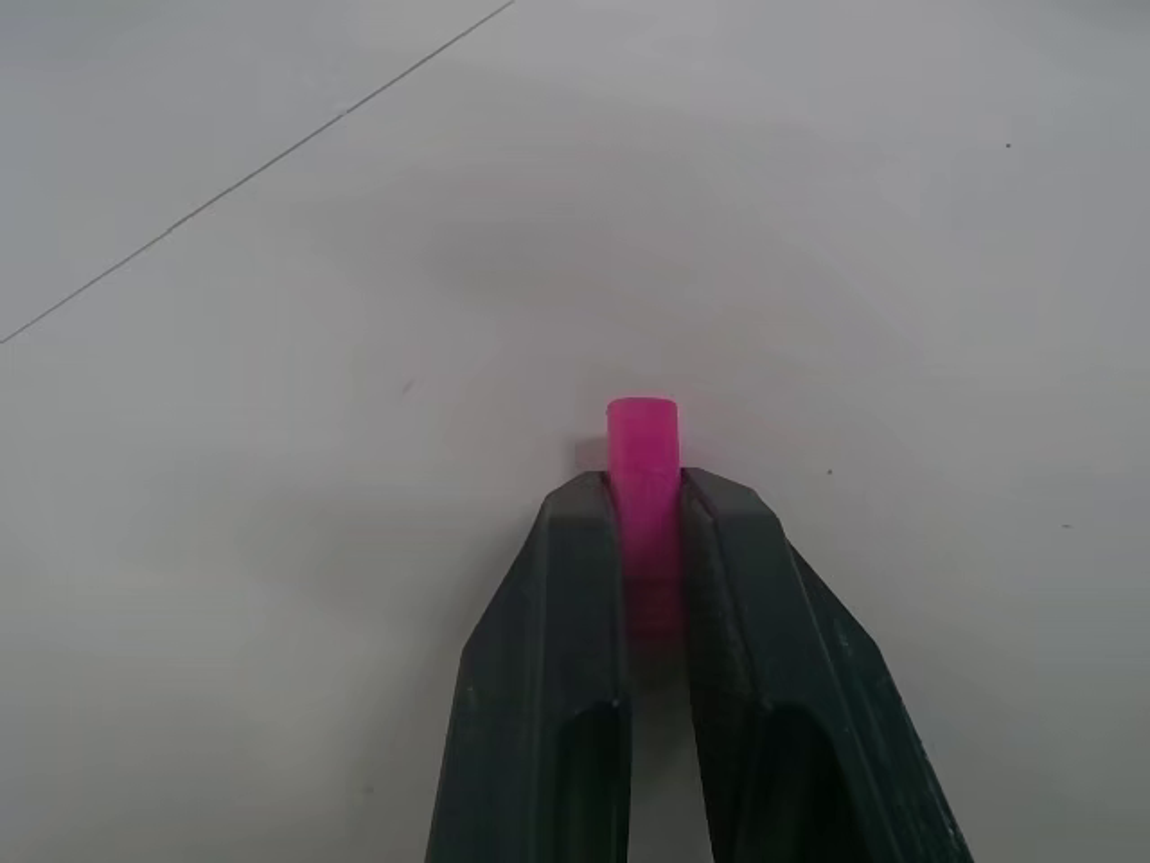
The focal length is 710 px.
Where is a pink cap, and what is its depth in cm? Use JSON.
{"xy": [640, 423], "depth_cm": 9.2}
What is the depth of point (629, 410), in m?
0.093
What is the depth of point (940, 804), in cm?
5.6
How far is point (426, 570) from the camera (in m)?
0.103
